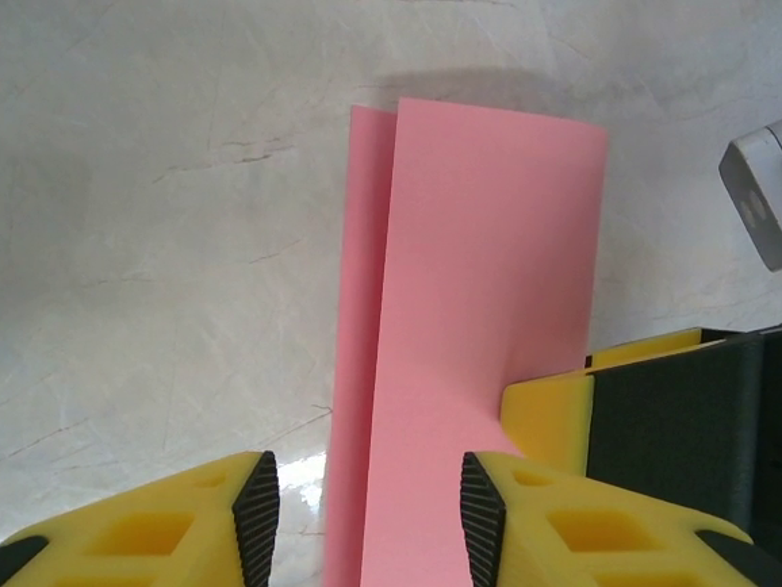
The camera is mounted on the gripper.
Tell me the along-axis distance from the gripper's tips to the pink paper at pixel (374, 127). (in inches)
around 3.9 in
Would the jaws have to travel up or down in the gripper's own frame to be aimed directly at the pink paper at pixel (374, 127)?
up
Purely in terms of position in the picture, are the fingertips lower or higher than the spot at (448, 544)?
higher
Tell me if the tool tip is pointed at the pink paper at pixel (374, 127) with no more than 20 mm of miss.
no
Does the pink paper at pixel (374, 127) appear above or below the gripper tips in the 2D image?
above
